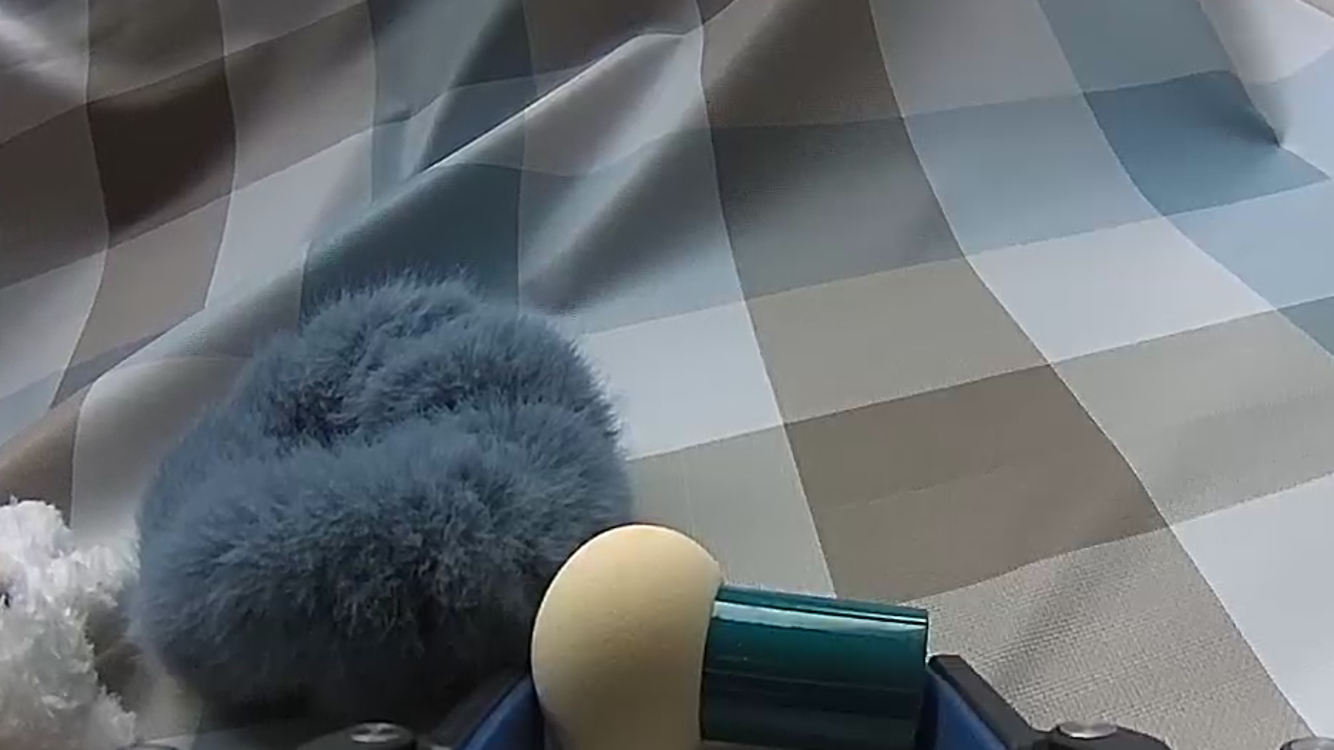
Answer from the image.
the teal handle longest dimension (inches) = 1.1
the teal handle width, estimated (inches) = 0.8
distant one of the fluffy blue scrunchie, the checked cloth = checked cloth
range the fluffy blue scrunchie at pixel [355, 541] to the checked cloth at pixel [1067, 219] (inches) = 8.6
